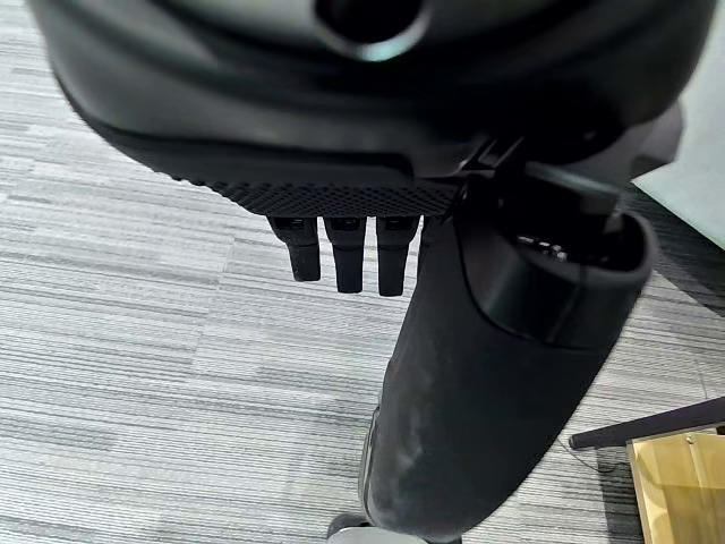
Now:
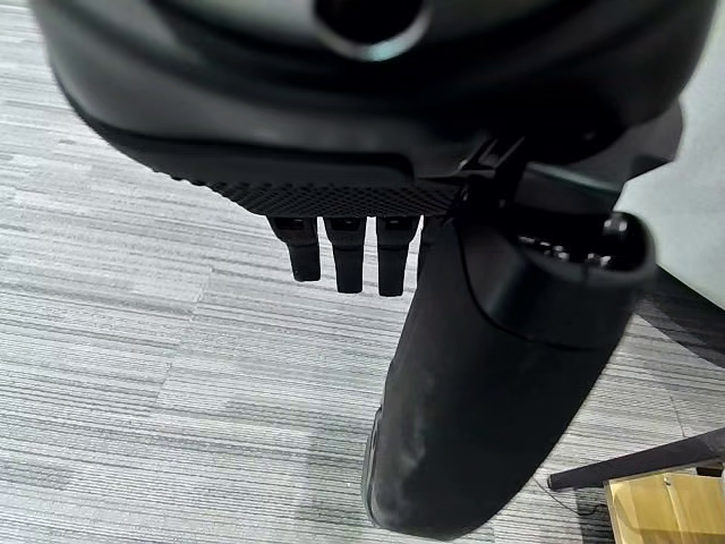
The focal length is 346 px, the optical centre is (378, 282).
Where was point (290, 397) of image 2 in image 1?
[317, 363]
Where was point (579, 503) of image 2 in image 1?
[600, 462]
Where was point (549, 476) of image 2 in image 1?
[571, 436]
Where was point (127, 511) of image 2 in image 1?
[170, 469]
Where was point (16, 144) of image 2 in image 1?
[29, 114]
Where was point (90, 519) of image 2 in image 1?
[136, 477]
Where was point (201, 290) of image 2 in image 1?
[225, 260]
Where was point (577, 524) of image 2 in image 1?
[597, 480]
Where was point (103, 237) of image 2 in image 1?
[125, 208]
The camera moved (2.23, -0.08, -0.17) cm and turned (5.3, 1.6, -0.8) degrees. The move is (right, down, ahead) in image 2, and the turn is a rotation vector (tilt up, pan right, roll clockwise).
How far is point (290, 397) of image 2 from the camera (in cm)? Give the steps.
Same point in image 1: (317, 363)
Lens distortion: small
Without the rotation = (317, 363) rotated by (-5.3, -1.6, 0.8) degrees = (304, 397)
Disparity in x = 304 - 290 = 14 px
Pixels from centre = 304 - 378 = -74 px
Depth = (focal length × move right - pixels from centre × move ahead) / disparity = (346 × 2.23 - (-74) × (-0.17)) / 14 = (771.58 - 12.58) / 14 = 759 / 14 = 54.2 cm
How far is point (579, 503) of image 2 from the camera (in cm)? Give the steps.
Same point in image 1: (600, 462)
Lens distortion: small
Without the rotation = (600, 462) rotated by (-5.3, -1.6, 0.8) degrees = (595, 504)
Disparity in x = 595 - 579 = 16 px
Pixels from centre = 595 - 378 = 217 px
Depth = (focal length × move right - pixels from centre × move ahead) / disparity = (346 × 2.23 - 217 × (-0.17)) / 16 = (771.58 - (-36.89)) / 16 = 808.47 / 16 = 50.5 cm
